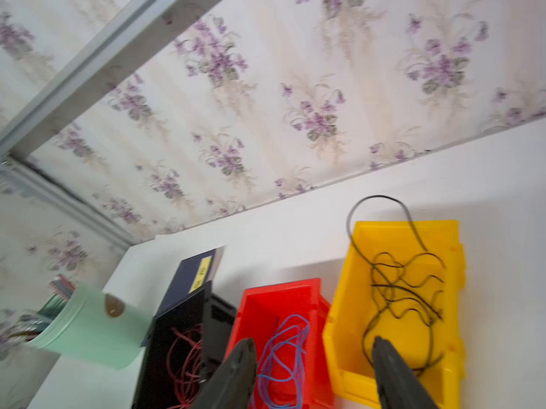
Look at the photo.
<question>what's the forward distance to the red bin @ (x=269, y=303) from the fingertips along the tool axis
Report lengths in cm. Digits only.</question>
<answer>19.7</answer>
<question>How far ahead along the tool axis is the yellow bin @ (x=377, y=237) from the TCP? Report lengths in cm. Digits only.</question>
<answer>20.9</answer>
<question>How far must the arm move sideways so the gripper is aligned with the red bin @ (x=269, y=303)? Report lengths in cm. Digits only. Count right as positive.</question>
<answer>-5.6</answer>
<question>what's the side-to-side gap from the fingers to the yellow bin @ (x=377, y=237)
Report lengths in cm. Digits only. Count right as positive.</question>
<answer>+8.5</answer>
